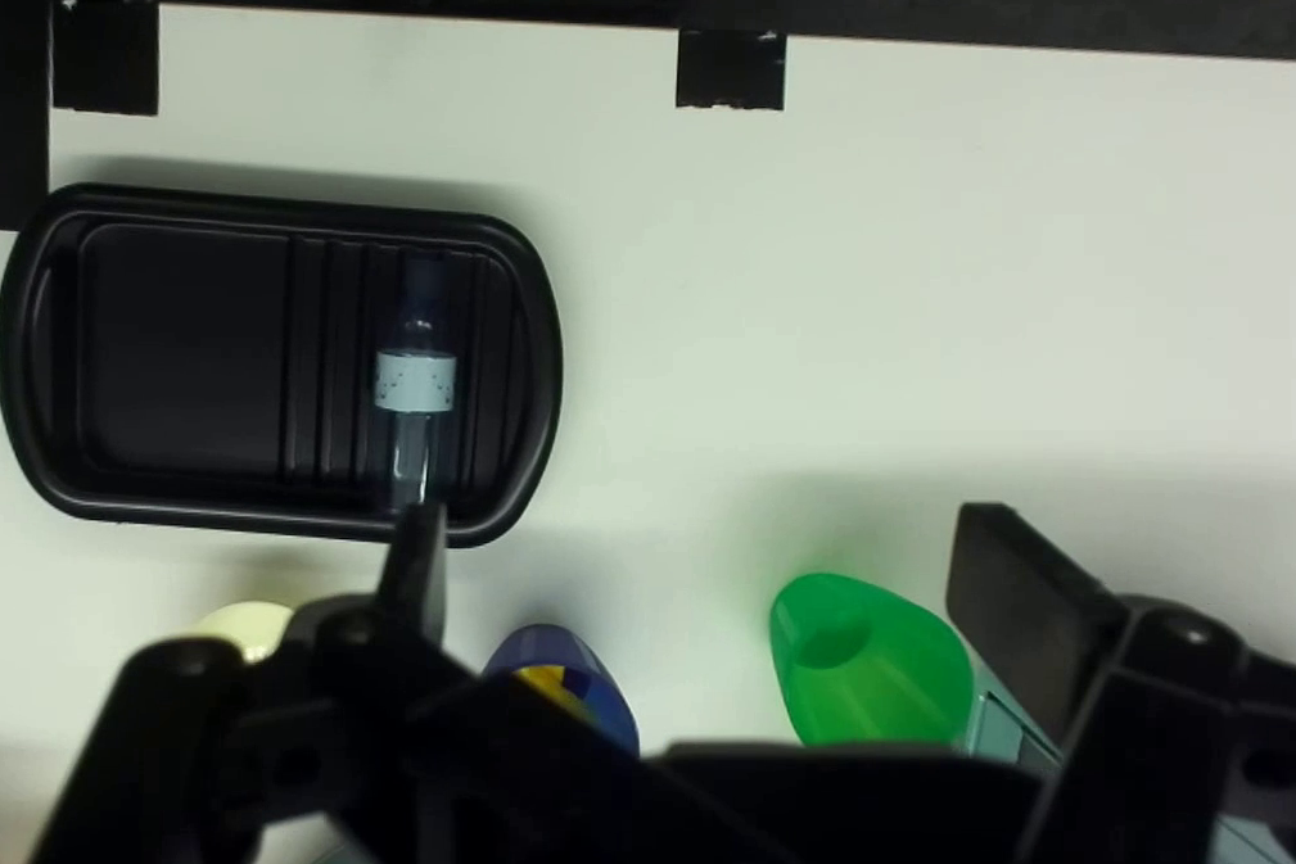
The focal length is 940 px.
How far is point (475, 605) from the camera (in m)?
0.482
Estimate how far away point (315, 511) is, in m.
0.442
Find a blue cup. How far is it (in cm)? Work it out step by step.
Pixel: (546, 647)
Endpoints: (505, 639), (628, 706)
Size in pixels = √((628 - 505)² + (706 - 639)²) = 140 px
Real size ≈ 7.0 cm
Depth = focal length × real size / size in pixels = 940 × 7.0 / 140 = 47.0 cm
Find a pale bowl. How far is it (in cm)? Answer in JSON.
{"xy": [248, 622], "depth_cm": 45.8}
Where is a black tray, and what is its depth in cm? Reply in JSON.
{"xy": [188, 345], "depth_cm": 45.8}
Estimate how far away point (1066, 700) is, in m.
0.124
